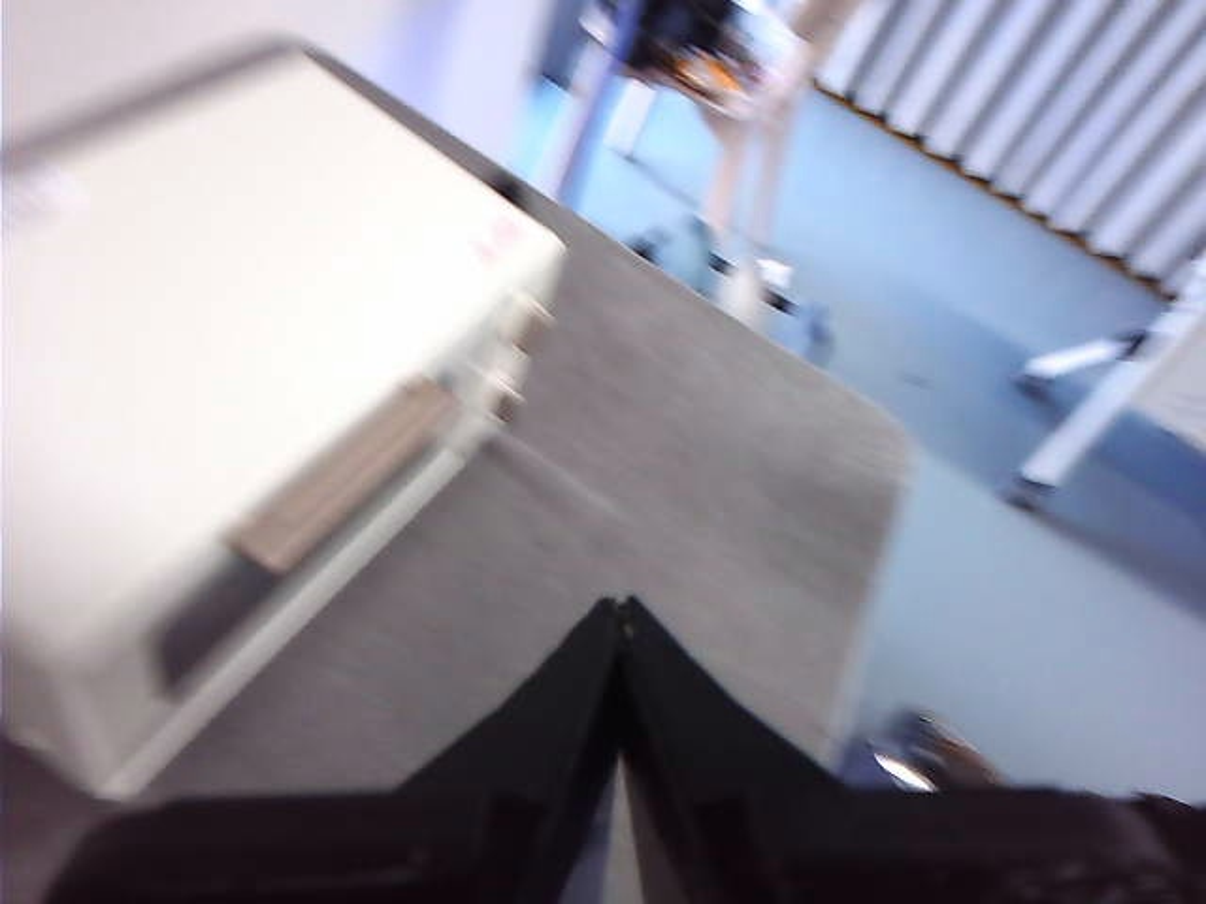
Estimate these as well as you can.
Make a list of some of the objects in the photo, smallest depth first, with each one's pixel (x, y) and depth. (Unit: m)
- wooden block: [313, 503]; 0.391 m
- white box: [208, 287]; 0.424 m

